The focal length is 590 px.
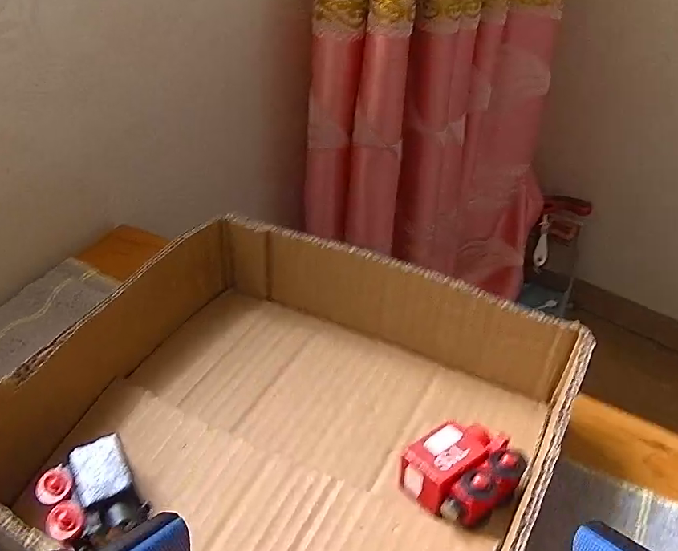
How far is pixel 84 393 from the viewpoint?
32.5 cm

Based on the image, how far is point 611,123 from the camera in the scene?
3.728ft

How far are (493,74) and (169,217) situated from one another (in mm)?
516

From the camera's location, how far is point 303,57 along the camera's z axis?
0.71 m

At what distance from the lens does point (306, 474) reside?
305 mm

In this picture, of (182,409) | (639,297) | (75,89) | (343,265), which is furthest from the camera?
(639,297)

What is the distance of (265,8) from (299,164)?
0.776 feet

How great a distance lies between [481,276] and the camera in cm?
105.7

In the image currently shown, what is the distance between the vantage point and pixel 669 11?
3.158ft

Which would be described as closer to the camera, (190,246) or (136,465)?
(136,465)

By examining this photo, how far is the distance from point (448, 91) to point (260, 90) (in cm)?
22.4

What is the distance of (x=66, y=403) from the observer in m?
0.31

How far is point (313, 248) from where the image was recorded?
1.263ft

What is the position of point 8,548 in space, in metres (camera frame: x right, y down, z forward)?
(-0.162, 0.122, 0.233)

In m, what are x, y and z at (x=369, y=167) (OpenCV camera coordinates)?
(0.034, -0.128, 0.696)

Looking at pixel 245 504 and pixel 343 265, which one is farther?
pixel 343 265

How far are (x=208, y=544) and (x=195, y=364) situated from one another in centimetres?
12.9

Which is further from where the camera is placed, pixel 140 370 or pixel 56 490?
pixel 140 370

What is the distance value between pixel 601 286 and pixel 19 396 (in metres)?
1.31

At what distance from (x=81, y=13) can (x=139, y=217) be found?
0.718 feet

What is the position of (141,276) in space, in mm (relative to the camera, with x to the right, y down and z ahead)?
(-119, -2, 349)

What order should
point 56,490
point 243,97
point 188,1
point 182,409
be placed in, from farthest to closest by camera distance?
point 243,97 → point 188,1 → point 182,409 → point 56,490

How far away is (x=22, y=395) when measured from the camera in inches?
10.97
